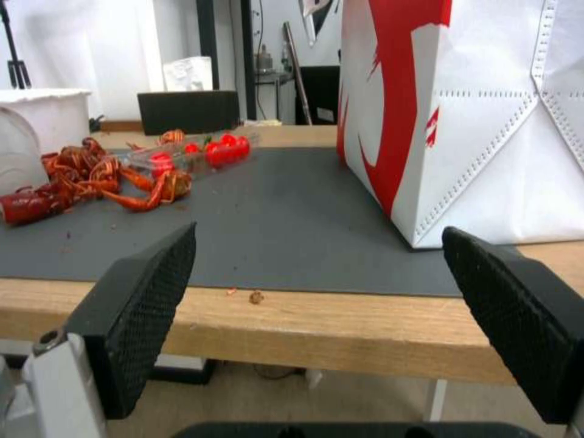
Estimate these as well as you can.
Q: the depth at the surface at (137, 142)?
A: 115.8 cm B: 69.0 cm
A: B
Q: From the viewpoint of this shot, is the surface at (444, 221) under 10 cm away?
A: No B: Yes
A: A
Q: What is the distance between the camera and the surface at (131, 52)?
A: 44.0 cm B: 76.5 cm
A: B
